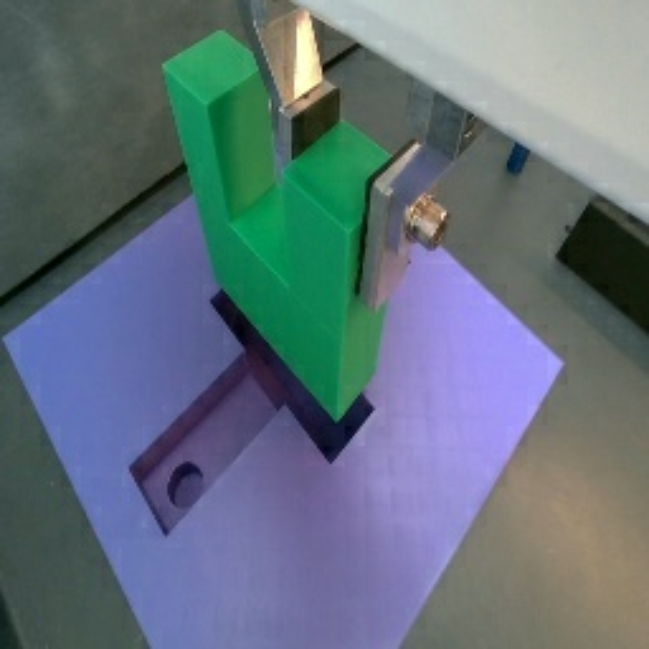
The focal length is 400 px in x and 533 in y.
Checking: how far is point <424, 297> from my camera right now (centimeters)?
24.6 cm

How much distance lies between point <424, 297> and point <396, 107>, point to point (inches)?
9.0 in

